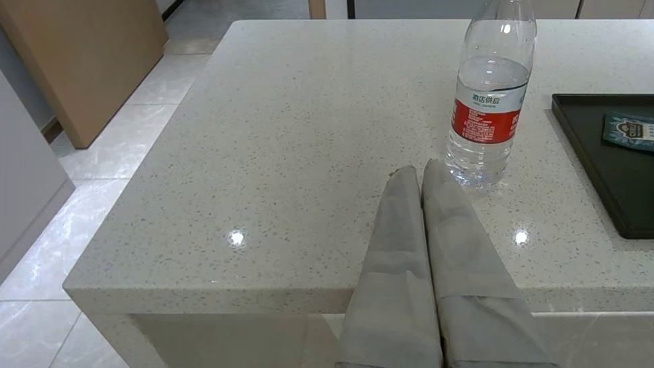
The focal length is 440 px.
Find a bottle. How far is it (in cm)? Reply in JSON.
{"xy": [501, 32], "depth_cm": 36.1}
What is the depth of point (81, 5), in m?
1.76
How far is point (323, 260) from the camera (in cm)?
39.3
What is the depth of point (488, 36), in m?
0.37
